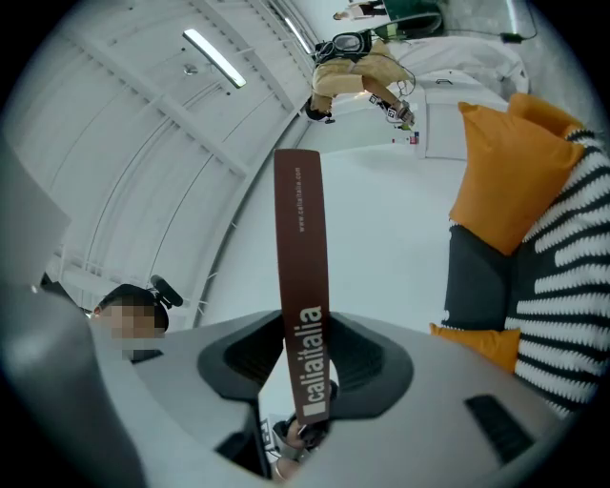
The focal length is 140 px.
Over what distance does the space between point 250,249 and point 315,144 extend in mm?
1482

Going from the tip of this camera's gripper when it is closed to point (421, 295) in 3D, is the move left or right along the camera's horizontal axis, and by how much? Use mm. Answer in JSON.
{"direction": "right", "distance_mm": 498}

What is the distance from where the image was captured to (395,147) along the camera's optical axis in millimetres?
865

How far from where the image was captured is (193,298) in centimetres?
117.6

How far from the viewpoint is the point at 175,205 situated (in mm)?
1090

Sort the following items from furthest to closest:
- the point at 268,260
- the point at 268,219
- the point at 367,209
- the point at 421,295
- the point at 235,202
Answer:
the point at 235,202 → the point at 268,219 → the point at 268,260 → the point at 367,209 → the point at 421,295

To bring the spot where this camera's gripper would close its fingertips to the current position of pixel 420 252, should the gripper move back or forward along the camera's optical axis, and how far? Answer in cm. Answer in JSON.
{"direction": "forward", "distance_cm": 46.3}

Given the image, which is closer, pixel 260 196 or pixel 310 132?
pixel 260 196

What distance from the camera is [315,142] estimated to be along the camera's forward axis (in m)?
1.667

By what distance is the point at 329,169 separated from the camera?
1.107 metres

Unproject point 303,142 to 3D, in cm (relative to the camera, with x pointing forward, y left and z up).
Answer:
(182.1, 6.5, 134.7)

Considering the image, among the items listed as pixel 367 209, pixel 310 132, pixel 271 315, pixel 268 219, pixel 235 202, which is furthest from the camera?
pixel 310 132

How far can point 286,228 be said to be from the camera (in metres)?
0.095

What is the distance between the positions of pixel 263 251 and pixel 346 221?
67.1cm

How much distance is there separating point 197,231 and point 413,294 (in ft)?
6.052

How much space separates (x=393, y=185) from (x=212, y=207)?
1.706 m

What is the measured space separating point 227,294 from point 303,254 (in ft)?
4.438

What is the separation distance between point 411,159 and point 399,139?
0.561ft

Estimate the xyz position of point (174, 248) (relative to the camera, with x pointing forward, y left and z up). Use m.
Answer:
(1.133, 1.341, -0.112)

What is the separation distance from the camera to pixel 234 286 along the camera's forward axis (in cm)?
112.1

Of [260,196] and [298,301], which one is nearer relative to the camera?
[298,301]

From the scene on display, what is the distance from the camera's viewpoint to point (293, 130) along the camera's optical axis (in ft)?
6.054

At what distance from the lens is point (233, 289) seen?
1.110 metres

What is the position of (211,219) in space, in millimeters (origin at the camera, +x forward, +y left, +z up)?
(1413, 1080, 196)

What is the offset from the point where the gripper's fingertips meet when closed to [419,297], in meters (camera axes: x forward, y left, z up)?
(0.393, -0.489, -0.209)

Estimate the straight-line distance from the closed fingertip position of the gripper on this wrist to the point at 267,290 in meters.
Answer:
0.919

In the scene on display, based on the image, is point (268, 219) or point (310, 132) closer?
point (268, 219)
